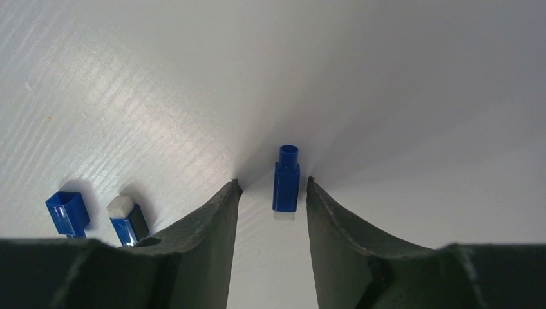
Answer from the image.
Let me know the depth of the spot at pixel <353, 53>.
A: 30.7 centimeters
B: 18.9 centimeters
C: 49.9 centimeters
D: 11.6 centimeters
D
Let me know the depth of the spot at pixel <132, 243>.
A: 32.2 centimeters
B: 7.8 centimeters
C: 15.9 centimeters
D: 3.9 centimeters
C
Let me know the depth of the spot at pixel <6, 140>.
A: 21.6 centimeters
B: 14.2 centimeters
B
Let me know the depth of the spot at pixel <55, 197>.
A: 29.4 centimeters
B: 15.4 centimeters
B
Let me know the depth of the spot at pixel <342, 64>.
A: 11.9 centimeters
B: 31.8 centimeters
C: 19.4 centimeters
A
